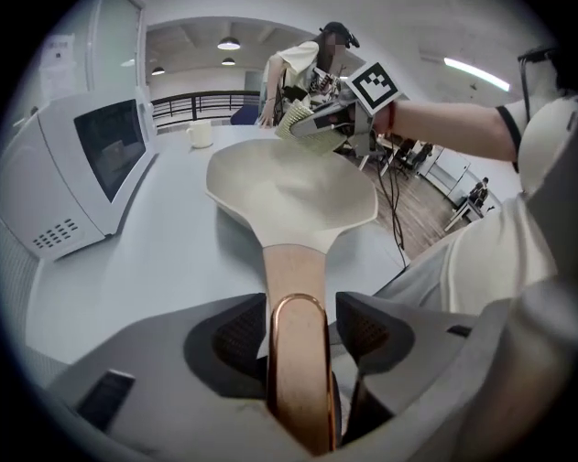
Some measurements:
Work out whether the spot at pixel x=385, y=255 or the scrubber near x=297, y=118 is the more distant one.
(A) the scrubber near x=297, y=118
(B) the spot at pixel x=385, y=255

(B)

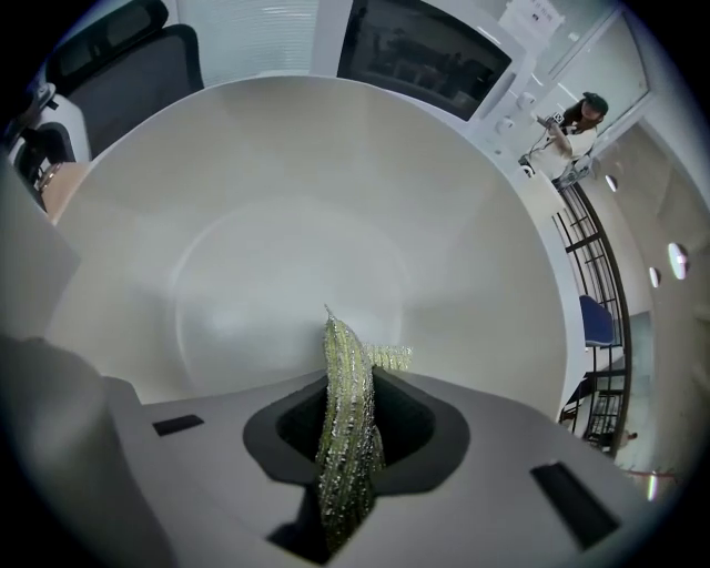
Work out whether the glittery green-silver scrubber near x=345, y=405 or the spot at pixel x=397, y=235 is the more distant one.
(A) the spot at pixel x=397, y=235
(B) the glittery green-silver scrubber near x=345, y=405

(A)

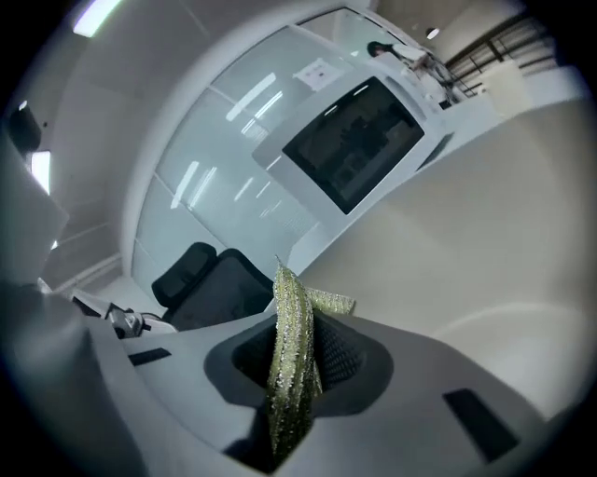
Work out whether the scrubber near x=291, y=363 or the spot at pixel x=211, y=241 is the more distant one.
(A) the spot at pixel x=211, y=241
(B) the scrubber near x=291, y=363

(A)

